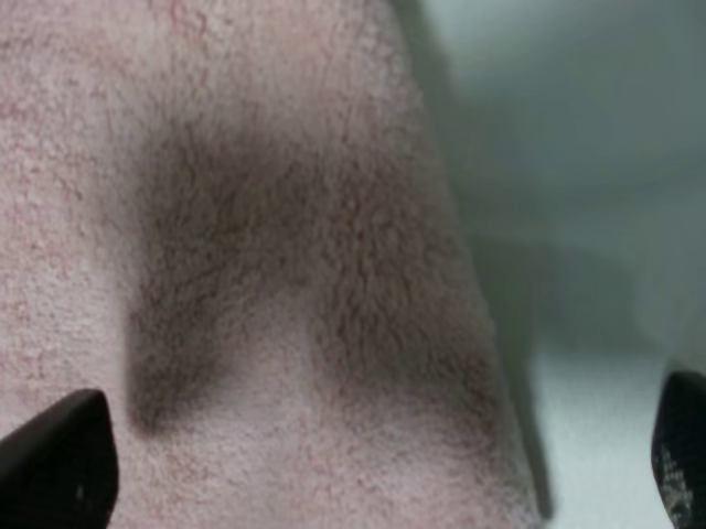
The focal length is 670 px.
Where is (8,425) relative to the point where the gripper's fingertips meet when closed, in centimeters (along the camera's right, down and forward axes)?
(-7.4, 0.1, 1.1)

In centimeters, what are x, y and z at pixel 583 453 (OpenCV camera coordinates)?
(4.3, 3.6, 13.0)

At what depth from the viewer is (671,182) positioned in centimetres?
11.4

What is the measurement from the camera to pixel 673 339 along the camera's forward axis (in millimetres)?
121

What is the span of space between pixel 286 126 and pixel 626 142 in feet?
0.188

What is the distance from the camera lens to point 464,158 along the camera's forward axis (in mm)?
119

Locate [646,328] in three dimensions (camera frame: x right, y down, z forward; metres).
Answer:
(0.052, 0.011, 0.122)

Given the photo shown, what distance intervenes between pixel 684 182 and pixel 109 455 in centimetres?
11.1

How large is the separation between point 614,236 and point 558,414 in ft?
0.120

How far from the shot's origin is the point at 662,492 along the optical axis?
0.122 metres

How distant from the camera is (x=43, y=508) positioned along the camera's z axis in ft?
0.329

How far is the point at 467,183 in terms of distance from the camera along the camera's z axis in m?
0.120

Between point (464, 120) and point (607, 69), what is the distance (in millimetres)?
24

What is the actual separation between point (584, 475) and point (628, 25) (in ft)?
0.271

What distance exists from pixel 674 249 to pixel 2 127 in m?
0.118

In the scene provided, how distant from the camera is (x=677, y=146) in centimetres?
11.2

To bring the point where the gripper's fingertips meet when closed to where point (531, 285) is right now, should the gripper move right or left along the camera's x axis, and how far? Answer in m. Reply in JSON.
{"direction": "right", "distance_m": 0.028}

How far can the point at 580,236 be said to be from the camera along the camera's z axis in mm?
119

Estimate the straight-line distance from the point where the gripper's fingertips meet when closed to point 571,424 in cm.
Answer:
3.8

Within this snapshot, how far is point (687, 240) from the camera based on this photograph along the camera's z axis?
116 mm

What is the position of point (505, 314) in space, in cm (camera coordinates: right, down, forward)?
(2.8, 0.9, 12.6)
